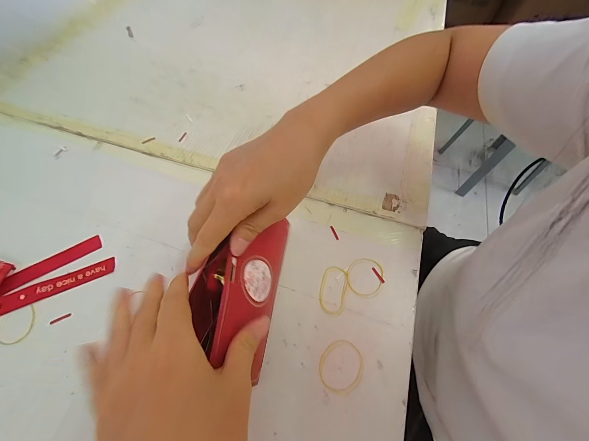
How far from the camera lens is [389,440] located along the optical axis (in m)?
0.211

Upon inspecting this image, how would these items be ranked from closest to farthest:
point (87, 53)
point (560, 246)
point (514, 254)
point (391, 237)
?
point (560, 246)
point (514, 254)
point (391, 237)
point (87, 53)

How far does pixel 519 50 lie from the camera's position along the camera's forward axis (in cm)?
20.5

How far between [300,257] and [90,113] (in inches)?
15.03

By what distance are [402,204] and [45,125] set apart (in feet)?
1.683

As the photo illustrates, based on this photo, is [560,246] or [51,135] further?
[51,135]

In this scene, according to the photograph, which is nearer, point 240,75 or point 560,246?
point 560,246

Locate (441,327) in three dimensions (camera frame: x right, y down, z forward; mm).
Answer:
(175, 128, 307)

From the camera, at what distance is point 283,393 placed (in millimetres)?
225

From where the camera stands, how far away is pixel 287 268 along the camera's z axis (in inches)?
10.95

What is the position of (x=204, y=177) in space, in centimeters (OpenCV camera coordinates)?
(-11.5, -5.5, 33.1)

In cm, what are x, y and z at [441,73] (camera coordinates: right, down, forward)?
(14.4, -14.4, 25.2)

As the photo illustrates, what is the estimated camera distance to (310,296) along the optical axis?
26.3 centimetres

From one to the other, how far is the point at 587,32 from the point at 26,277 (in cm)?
52.6

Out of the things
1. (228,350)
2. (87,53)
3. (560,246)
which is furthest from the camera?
(87,53)

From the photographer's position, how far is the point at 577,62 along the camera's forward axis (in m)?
0.178

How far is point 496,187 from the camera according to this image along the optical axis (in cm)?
133.5

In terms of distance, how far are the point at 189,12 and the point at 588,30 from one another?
639mm

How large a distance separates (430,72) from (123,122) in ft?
1.319

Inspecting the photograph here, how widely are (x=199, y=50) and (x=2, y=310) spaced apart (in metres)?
0.475

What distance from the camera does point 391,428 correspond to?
21.4 cm

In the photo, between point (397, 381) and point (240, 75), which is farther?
point (240, 75)

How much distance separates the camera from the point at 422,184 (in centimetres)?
33.2
